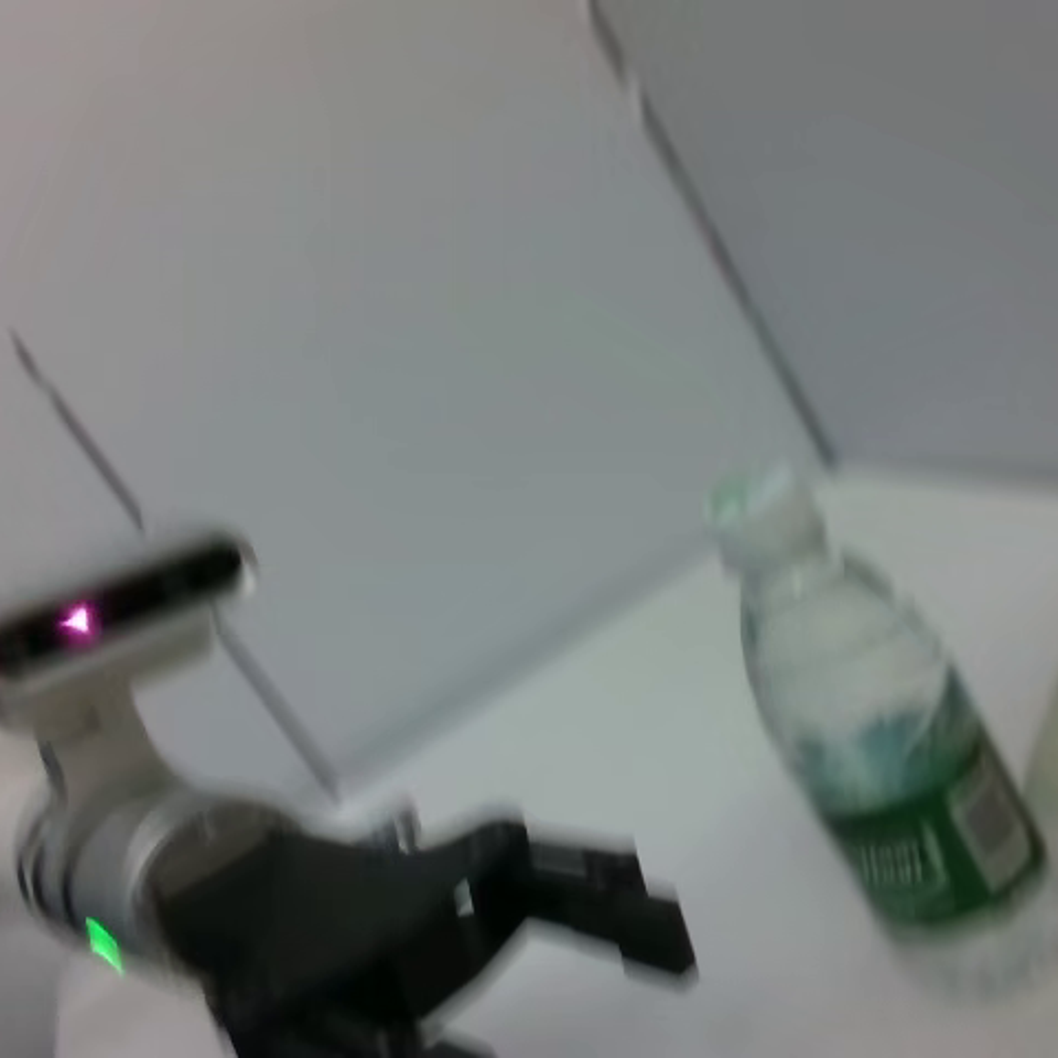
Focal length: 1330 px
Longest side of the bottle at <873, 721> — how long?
17.7 centimetres

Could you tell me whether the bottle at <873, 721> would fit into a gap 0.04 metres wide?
Nope

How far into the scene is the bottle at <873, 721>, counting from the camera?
38.4 centimetres

